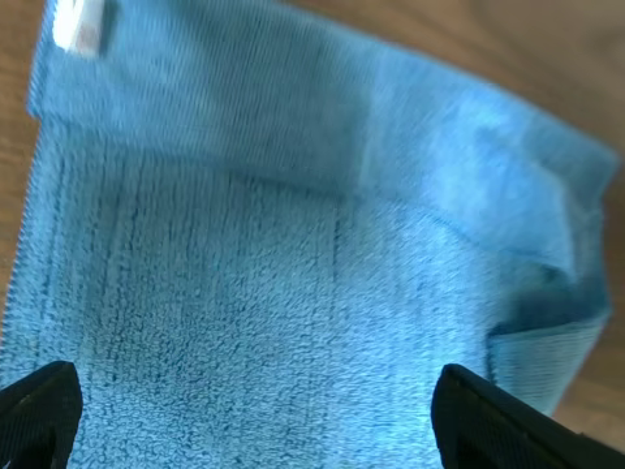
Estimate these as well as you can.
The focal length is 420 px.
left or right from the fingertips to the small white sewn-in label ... left
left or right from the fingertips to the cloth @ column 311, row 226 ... right
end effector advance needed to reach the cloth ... 11 cm
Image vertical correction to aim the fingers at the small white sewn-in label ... up
